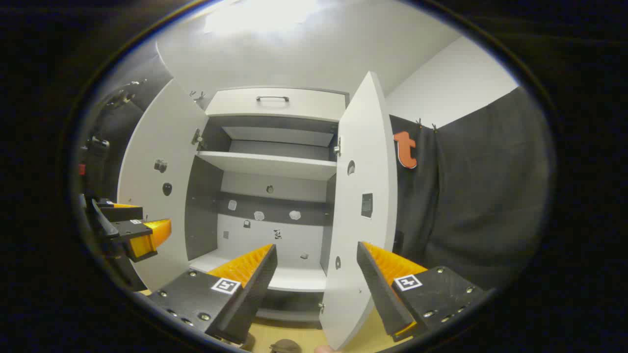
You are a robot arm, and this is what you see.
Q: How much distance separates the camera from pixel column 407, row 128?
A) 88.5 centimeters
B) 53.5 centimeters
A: A
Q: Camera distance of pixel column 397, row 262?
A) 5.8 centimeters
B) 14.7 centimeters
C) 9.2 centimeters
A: C
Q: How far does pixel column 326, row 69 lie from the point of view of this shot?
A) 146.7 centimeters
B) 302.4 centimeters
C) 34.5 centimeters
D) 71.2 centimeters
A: A
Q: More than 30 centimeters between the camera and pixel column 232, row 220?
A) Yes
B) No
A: A
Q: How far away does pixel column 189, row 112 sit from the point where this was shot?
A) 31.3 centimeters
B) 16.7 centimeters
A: A
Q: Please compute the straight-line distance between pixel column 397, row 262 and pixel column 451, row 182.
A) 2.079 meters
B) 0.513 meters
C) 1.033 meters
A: C
